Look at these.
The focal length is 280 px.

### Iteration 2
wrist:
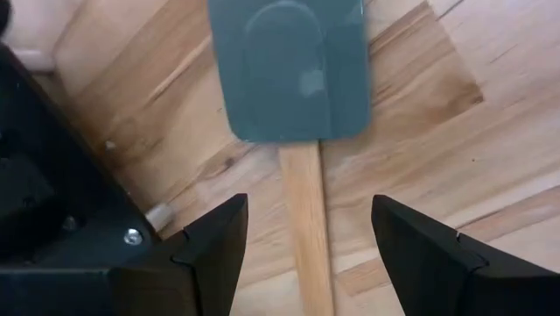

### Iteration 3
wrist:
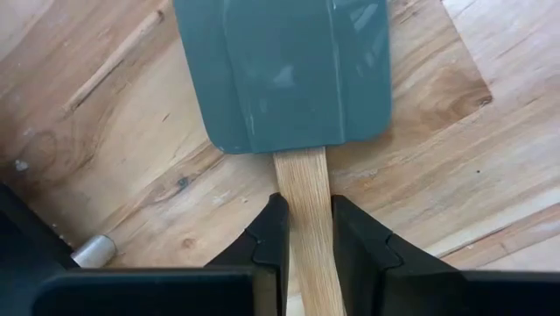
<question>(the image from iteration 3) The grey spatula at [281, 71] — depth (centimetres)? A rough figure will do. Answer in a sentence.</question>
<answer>Relative to the camera, the grey spatula at [281, 71] sits at a depth of 7 cm.</answer>
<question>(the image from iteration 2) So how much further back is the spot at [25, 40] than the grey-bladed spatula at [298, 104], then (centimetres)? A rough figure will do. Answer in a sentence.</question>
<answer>How much farther the spot at [25, 40] is than the grey-bladed spatula at [298, 104] from the camera: 3 cm.</answer>
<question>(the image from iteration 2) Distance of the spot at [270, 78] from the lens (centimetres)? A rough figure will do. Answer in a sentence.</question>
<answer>The camera is separated from the spot at [270, 78] by 12 cm.</answer>
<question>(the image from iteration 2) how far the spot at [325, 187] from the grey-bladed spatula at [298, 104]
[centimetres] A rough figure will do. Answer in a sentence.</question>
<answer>The distance from the spot at [325, 187] to the grey-bladed spatula at [298, 104] is 4 cm.</answer>
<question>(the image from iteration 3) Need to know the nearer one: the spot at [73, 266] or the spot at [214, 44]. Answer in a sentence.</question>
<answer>The spot at [73, 266] and the spot at [214, 44] differ in depth, and the closer of them is the spot at [214, 44].</answer>
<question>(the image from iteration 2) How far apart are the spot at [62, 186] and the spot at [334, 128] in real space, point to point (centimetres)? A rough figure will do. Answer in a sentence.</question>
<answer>The vector from the spot at [62, 186] to the spot at [334, 128] has a length of 14 cm.</answer>
